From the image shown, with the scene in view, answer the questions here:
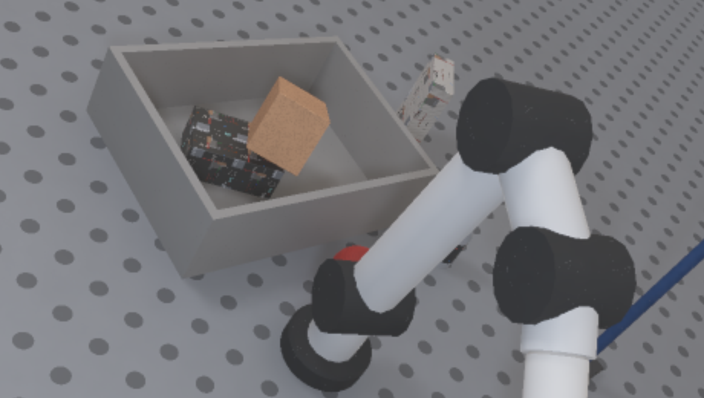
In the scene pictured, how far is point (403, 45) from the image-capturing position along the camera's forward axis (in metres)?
1.782

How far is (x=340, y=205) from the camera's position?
4.098ft

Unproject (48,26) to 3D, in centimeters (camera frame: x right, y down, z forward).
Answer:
(-44.9, -25.5, 136.7)

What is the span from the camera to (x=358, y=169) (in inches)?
57.55

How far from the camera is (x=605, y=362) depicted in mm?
1419

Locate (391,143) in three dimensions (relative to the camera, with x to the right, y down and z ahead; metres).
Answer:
(0.061, -0.086, 1.401)

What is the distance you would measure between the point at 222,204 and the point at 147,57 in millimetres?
224

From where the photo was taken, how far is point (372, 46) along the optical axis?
5.670 feet

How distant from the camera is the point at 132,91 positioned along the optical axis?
1183mm

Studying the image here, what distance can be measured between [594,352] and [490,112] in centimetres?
23.6

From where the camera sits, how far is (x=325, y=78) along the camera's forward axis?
1493 millimetres

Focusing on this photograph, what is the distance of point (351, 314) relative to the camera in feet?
3.441

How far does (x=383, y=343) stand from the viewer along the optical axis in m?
1.242

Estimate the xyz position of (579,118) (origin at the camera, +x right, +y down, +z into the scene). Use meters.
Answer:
(0.214, -0.076, 0.846)
